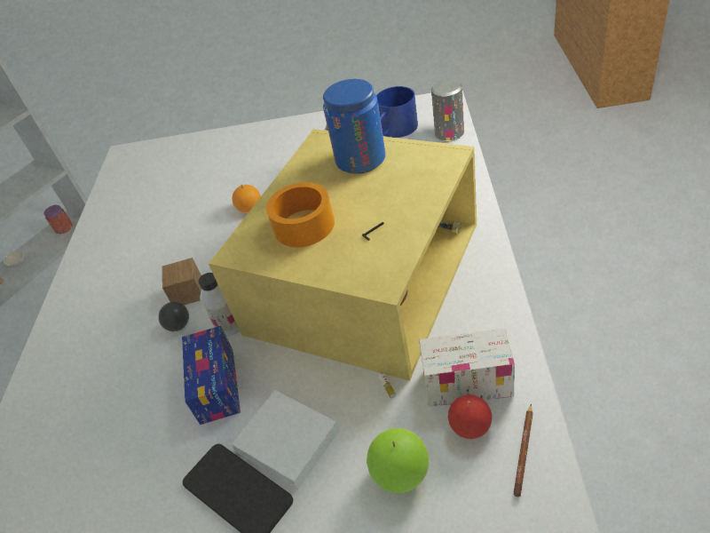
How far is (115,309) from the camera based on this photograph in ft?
3.89

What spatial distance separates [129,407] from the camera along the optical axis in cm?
101.9

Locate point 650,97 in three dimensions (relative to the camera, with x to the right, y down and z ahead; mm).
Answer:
(1227, -703, 2587)

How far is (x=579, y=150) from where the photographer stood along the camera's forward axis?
2.44 meters

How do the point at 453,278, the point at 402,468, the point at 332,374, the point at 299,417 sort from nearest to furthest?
1. the point at 402,468
2. the point at 299,417
3. the point at 332,374
4. the point at 453,278

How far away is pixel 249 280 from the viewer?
0.95 m

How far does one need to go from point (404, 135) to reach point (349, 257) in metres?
0.60

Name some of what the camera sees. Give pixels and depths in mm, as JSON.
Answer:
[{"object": "phone", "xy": [237, 491], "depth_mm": 875}, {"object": "box", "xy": [468, 366], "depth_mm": 870}]

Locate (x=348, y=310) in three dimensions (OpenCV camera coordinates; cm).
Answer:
(-1.0, 6.3, 89.7)

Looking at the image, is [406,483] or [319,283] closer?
[406,483]

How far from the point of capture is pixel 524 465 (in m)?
0.83

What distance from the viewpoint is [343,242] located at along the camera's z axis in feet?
3.10

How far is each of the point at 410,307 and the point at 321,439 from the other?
11.02 inches

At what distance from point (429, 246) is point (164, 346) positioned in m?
0.51

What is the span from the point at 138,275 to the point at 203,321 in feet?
0.70

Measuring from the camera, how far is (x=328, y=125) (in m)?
1.01

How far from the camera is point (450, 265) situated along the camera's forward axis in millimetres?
1109

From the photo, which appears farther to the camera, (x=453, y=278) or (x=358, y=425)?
(x=453, y=278)
